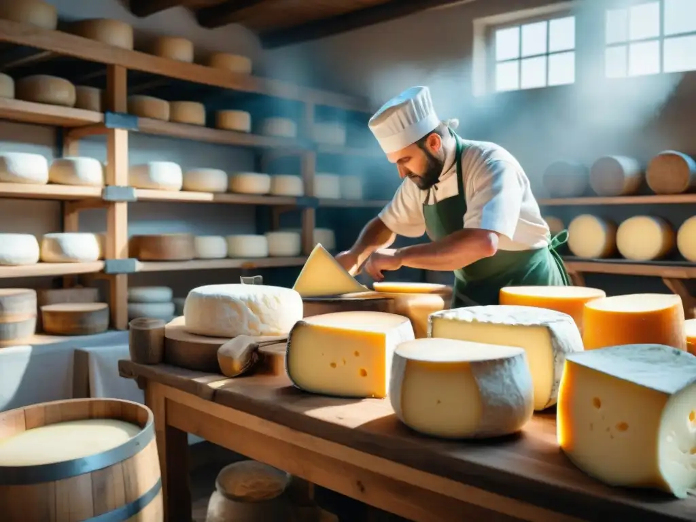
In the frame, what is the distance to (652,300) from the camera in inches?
50.0

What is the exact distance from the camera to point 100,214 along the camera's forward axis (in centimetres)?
398

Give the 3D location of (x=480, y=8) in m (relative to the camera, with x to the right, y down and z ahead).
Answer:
(0.95, -1.80, 4.46)

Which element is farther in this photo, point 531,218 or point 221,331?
point 531,218

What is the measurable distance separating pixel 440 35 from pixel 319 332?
3.98 metres

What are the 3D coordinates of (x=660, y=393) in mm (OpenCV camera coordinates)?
(396, 168, 795)

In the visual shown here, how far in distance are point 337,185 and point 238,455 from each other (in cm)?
207

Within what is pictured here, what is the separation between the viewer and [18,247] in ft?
9.82

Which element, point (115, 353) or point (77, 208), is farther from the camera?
point (77, 208)

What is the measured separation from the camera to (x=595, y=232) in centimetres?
380

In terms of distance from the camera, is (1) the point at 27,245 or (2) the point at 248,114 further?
(2) the point at 248,114

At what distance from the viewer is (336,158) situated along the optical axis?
206 inches

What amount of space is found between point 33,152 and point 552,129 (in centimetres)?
327

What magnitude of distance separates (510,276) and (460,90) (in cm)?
276

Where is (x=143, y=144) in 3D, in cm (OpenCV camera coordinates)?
(-137, -78, 420)

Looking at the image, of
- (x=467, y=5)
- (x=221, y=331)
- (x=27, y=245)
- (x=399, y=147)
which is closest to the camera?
(x=221, y=331)

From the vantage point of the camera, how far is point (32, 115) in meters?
3.27

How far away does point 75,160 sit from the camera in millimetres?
3201

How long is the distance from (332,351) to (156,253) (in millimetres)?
2567

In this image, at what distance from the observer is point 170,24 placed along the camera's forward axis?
4.47 m

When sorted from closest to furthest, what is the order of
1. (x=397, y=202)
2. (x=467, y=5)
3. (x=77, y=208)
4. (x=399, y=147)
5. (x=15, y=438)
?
1. (x=15, y=438)
2. (x=399, y=147)
3. (x=397, y=202)
4. (x=77, y=208)
5. (x=467, y=5)

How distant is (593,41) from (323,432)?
3768 millimetres

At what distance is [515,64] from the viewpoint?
4492 mm
